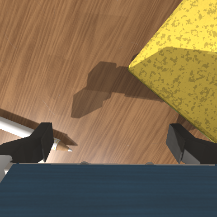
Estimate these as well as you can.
Moving straight along its axis, the tool tip reaches the level of the pen after 2.0 cm.
Compared with the jaws, the pen is off to the left.
